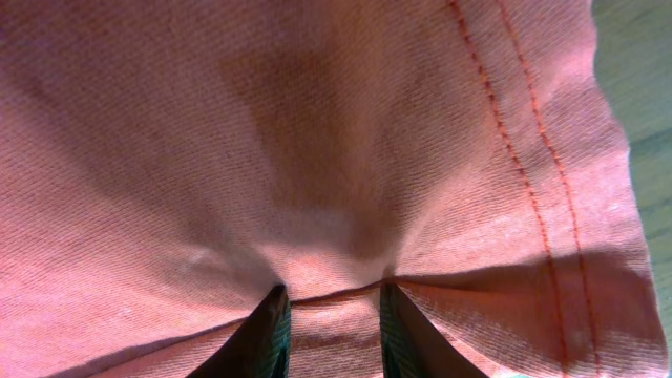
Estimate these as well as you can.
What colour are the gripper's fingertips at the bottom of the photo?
Black
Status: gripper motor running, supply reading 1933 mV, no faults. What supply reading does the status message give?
1933 mV
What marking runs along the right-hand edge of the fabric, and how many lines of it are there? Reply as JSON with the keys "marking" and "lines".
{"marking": "stitching", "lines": 2}
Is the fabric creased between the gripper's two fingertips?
Yes, it is.
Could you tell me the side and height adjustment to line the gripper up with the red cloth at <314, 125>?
Just 0.003 metres left and 0.054 metres up.
